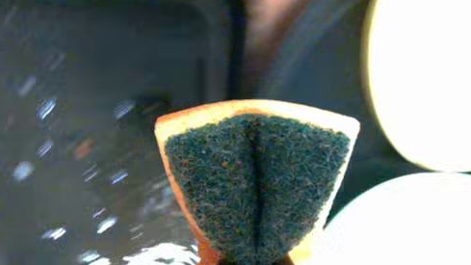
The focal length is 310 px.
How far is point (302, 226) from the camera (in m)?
0.082
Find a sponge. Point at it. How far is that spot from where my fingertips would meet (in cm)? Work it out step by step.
Where the fingertips would meet: pixel (250, 260), depth ≈ 9.5 cm
Sponge: pixel (256, 153), depth ≈ 8.3 cm
Ahead = object depth − fingertip depth = 8.3 − 9.5 = -1.2 cm
Right of the fingertips ≈ 0.2 cm
Down from the fingertips ≈ -3.3 cm
Total distance = √(ahead² + right² + down²) = √((-1.2)² + 0.2² + (-3.3)²) = 3.5 cm
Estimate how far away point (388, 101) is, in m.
0.228
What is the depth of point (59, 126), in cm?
16.5
